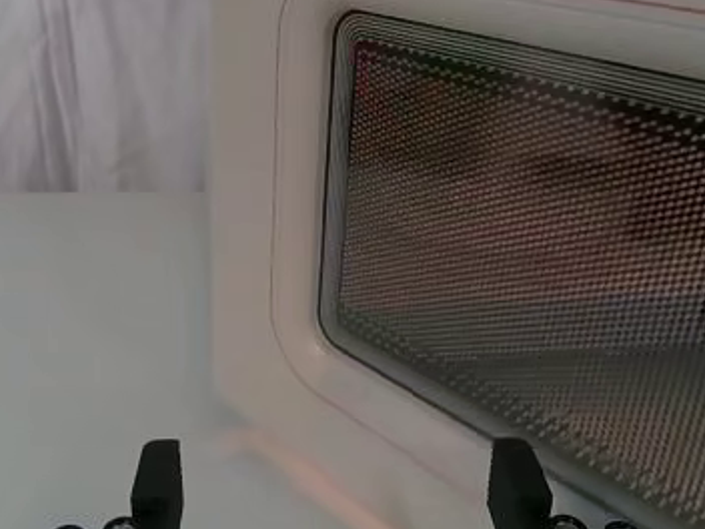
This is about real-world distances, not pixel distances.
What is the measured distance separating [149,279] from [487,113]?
31.8cm

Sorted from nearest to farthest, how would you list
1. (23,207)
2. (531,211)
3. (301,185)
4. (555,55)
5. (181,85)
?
(555,55)
(531,211)
(301,185)
(23,207)
(181,85)

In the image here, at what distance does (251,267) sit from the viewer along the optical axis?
1.032 feet

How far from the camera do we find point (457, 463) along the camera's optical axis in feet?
0.896

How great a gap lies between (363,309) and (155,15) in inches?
16.83

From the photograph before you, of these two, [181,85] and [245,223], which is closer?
[245,223]

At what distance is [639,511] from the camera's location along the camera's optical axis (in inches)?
9.18

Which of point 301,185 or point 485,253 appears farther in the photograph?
point 301,185

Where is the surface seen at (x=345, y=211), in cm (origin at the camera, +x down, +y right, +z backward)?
(-1.9, -0.3, -27.9)

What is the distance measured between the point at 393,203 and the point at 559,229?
0.188 ft

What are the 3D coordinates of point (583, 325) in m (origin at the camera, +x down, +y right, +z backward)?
(0.017, 0.066, -0.234)

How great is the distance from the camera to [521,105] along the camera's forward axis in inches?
8.79

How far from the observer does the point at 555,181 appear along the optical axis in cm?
22.5

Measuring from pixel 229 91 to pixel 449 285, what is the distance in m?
0.108

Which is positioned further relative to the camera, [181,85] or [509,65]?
[181,85]

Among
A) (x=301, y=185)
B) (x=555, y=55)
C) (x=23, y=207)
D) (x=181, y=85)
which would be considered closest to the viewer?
(x=555, y=55)

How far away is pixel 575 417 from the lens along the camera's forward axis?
0.243 metres

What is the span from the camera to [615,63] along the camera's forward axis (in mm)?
201

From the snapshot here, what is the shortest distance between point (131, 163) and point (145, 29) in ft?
0.382

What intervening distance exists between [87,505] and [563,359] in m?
0.205

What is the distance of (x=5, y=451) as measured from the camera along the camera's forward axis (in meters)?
0.351

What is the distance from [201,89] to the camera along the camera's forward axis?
25.55 inches

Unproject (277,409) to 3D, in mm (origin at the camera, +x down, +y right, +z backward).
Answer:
(60, -31, -334)
